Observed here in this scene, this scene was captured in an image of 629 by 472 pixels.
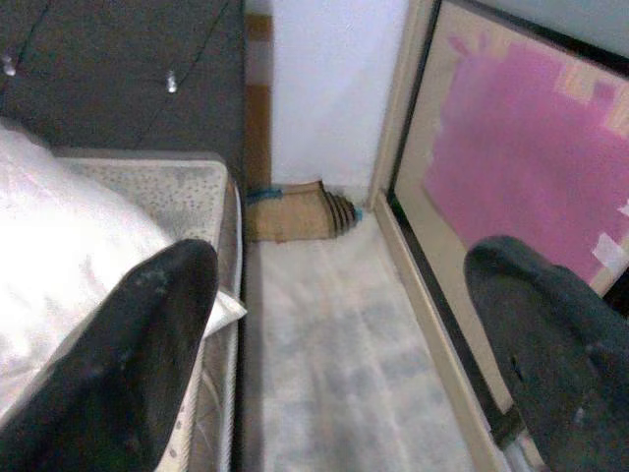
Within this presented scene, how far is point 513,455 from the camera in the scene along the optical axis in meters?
0.729

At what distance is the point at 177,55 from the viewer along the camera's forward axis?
711 millimetres

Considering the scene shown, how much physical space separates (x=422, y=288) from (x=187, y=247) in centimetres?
100.2

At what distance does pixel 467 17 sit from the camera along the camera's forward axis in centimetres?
85.4

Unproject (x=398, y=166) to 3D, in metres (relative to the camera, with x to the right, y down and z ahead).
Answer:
(0.258, -0.221, 1.247)

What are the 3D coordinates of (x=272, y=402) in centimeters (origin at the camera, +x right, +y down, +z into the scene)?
(-9.3, 35.5, 85.4)

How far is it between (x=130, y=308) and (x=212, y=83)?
769 millimetres

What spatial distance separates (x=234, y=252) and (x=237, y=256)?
11 mm

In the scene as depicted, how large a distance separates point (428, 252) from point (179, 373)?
1.018 meters

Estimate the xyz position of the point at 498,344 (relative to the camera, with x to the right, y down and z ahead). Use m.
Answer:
(0.040, 0.023, 0.086)

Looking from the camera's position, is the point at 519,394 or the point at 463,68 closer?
the point at 519,394

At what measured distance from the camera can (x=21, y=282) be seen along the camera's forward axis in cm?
37.6

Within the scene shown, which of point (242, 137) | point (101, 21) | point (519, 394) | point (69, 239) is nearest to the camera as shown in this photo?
point (519, 394)

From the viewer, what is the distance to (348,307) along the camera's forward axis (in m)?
1.075

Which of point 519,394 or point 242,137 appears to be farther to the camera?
point 242,137

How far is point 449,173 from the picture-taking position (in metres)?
0.924

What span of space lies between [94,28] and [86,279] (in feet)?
1.596

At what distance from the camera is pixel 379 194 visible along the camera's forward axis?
1364 mm

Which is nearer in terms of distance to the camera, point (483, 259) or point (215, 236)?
point (483, 259)

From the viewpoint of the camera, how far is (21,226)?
1.345 feet

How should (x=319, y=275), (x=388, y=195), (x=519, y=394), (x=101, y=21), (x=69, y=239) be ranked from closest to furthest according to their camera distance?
(x=519, y=394)
(x=69, y=239)
(x=101, y=21)
(x=319, y=275)
(x=388, y=195)

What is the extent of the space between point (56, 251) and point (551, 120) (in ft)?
2.277

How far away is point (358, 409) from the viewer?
859 mm
